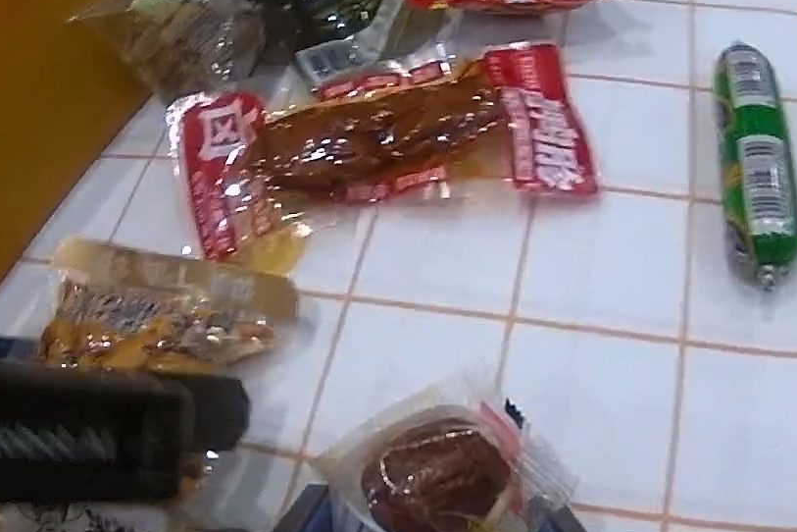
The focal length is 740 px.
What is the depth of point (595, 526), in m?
0.178
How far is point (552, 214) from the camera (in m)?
0.219
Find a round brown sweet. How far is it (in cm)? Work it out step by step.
Position in the image: (432, 481)
Edges: (387, 531), (480, 430)
Span in the image = sqrt((480 - 387)^2 + (531 - 430)^2) = 137 px
Physical span ≈ 2.6 cm
Distance = focal length * physical span / span in the image = 740 * 2.6 / 137 = 14.0 cm
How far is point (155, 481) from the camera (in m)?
0.119
